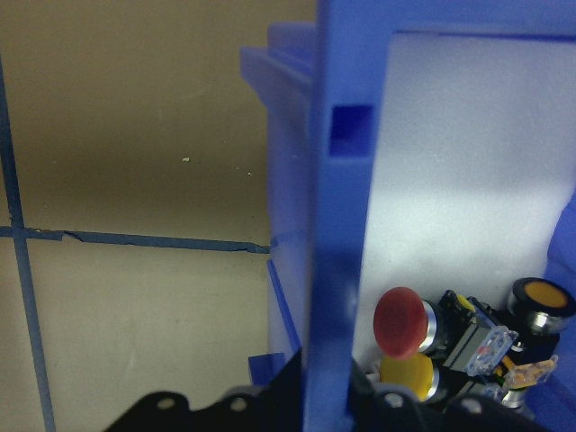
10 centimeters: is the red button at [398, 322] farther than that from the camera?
yes
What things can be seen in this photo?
Blue bin, push buttons, tape lines, gripper
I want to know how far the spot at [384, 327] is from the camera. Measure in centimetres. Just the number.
26.5
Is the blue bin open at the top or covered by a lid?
Open at the top
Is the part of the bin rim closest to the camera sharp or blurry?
Blurry
